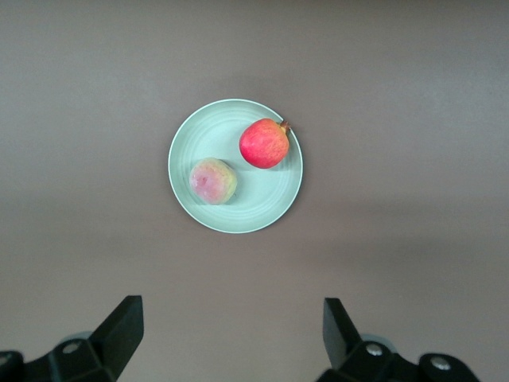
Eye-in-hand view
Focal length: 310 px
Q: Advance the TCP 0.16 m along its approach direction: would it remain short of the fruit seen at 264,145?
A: yes
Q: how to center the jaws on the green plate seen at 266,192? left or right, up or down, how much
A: right by 0.031 m, then up by 0.014 m
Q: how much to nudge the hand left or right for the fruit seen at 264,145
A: right by 0.025 m
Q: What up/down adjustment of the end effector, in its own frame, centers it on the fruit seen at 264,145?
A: up by 0.095 m
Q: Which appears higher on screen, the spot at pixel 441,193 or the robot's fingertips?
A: the spot at pixel 441,193
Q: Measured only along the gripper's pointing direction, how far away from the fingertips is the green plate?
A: around 0.381 m
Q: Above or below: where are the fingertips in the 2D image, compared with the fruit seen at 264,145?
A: below
